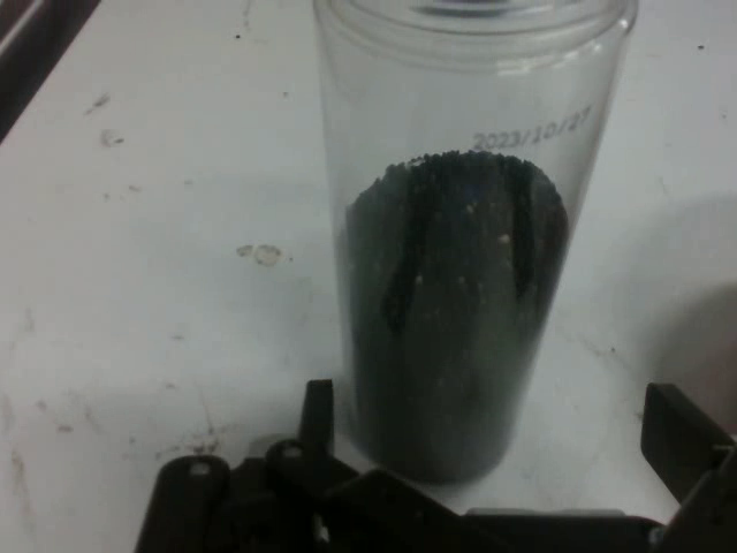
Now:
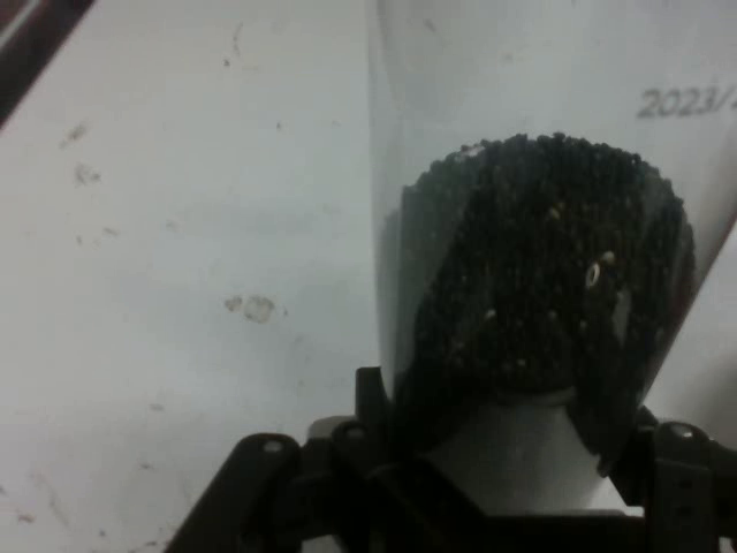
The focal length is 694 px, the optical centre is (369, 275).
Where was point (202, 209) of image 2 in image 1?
[215, 169]
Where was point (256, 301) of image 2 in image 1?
[265, 248]
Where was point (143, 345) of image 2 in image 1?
[165, 286]
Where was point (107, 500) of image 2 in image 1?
[137, 413]
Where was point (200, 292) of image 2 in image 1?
[215, 241]
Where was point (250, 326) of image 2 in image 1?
[259, 271]
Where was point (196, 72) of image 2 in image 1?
[209, 45]
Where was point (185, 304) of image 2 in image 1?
[202, 252]
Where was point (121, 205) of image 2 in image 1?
[142, 166]
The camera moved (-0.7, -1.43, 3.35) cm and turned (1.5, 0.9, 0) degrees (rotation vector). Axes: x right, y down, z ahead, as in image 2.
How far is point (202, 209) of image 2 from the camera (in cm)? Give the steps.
In image 1: (215, 169)
Lens distortion: small
Without the rotation = (215, 169) rotated by (-1.5, -0.9, 0) degrees = (204, 187)
Parallax in y = 187 − 209 = -22 px
Pixels from centre = 187 − 275 = -88 px
Depth = (focal length × move down − pixels from centre × move ahead) ÷ parallax = (694 × (-1.43) − (-88) × 3.35) ÷ (-22) = (-992.42 − (-294.8)) ÷ (-22) = -697.62 ÷ (-22) = 31.7 cm
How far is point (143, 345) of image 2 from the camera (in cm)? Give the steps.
In image 1: (165, 286)
Lens distortion: small
Without the rotation = (165, 286) rotated by (-1.5, -0.9, 0) degrees = (153, 304)
Parallax in y = 304 − 345 = -41 px
Pixels from centre = 304 − 275 = 29 px
Depth = (focal length × move down − pixels from centre × move ahead) ÷ parallax = (694 × (-1.43) − 29 × 3.35) ÷ (-41) = (-992.42 − 97.15) ÷ (-41) = -1089.57 ÷ (-41) = 26.6 cm
